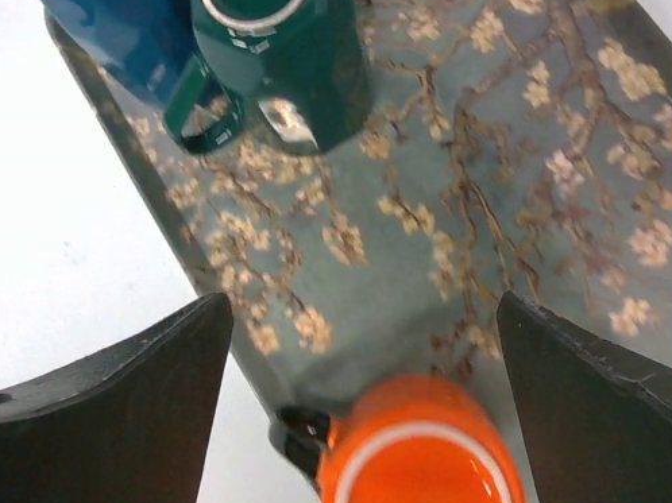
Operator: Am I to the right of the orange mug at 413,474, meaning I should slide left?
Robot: no
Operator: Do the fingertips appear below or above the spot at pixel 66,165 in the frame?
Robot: The fingertips appear below the spot at pixel 66,165 in the frame.
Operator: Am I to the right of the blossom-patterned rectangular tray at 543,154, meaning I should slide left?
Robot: no
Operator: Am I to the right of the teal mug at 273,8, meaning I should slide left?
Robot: yes
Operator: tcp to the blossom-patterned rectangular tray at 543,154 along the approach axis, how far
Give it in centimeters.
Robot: Estimated 15.6 centimeters.
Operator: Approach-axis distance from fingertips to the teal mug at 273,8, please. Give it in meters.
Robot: 0.128 meters ahead.
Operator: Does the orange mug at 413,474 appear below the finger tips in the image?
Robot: Yes.
